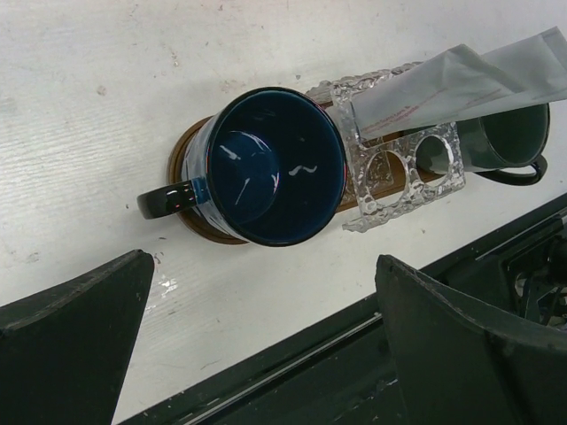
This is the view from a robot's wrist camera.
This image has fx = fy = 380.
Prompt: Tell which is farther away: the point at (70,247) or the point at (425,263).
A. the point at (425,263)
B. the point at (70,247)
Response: A.

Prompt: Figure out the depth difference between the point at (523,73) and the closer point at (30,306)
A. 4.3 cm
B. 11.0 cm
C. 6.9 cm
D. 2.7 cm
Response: B.

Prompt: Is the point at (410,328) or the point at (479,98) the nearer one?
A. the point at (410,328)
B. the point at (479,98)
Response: A.

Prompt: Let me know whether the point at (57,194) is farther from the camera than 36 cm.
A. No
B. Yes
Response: A.

